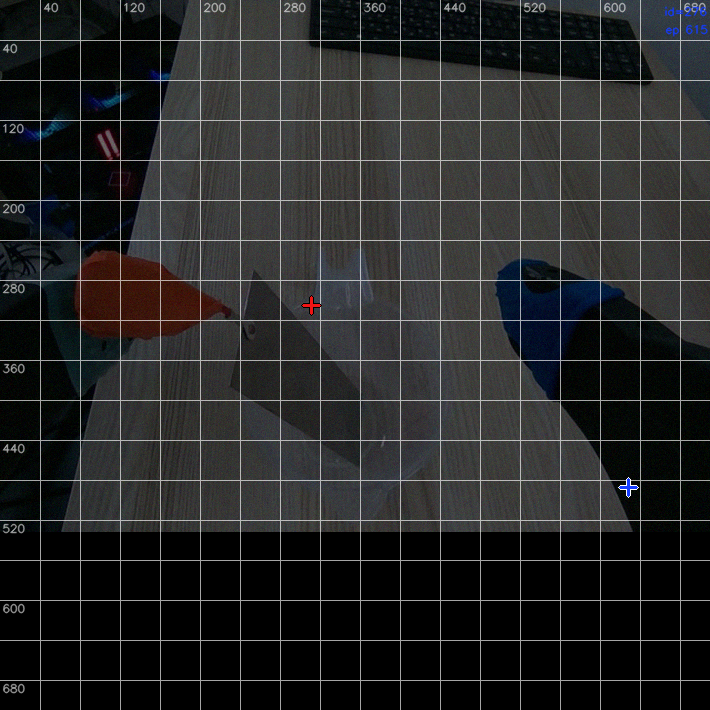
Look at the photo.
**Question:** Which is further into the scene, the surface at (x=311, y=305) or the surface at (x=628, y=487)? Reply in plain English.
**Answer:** The surface at (x=311, y=305), by depth.

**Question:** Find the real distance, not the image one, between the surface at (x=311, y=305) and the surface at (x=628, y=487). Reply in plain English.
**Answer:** ~16.1 cm

